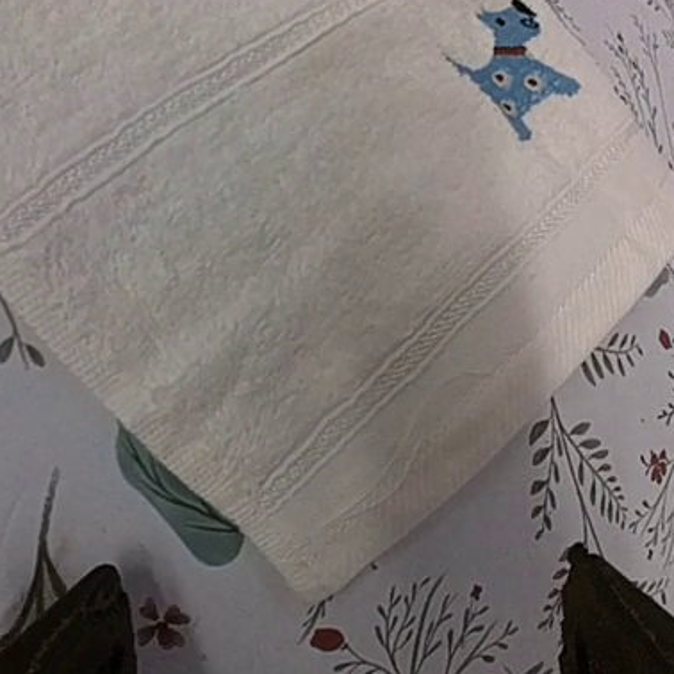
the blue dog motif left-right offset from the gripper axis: right: 5.4cm
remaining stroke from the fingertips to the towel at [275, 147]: 6.7cm
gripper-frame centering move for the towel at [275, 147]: left: 1.5cm, then up: 6.0cm
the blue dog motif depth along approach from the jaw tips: 12.2cm
